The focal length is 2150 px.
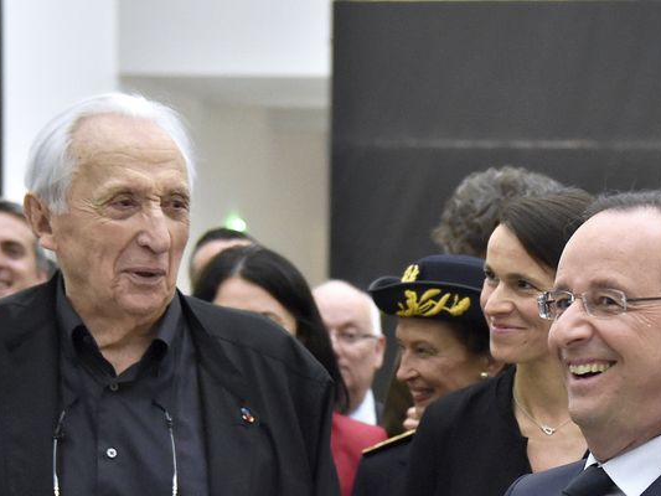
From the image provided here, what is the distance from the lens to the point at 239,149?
65.2 feet

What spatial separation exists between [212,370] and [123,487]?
1.33 feet

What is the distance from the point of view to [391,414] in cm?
650

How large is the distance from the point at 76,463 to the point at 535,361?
115 cm

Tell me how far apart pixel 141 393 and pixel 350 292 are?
12.7ft

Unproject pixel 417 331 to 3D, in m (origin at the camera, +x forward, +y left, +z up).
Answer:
(5.79, -0.23, -0.23)

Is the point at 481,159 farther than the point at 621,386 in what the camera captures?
Yes

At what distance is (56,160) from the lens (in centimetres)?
455

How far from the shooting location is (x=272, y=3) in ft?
50.9

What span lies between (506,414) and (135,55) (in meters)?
10.9

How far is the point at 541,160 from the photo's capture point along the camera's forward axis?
31.2 ft

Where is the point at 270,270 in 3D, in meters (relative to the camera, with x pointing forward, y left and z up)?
(6.55, 0.18, -0.07)

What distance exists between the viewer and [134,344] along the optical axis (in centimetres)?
455

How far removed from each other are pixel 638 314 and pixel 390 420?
314 centimetres

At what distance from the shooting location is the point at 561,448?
15.7ft

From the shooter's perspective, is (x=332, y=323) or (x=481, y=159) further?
(x=481, y=159)

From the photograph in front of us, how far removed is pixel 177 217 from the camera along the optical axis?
4.58 metres

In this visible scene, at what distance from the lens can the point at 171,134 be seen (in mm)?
4629

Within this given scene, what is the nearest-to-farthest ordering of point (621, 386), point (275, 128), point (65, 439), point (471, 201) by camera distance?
point (621, 386) → point (65, 439) → point (471, 201) → point (275, 128)

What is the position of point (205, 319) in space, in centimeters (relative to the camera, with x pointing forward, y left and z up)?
(467, 27, -16)

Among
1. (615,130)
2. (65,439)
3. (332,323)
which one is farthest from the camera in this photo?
(615,130)

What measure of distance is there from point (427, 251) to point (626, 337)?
6553mm

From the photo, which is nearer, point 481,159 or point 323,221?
point 481,159
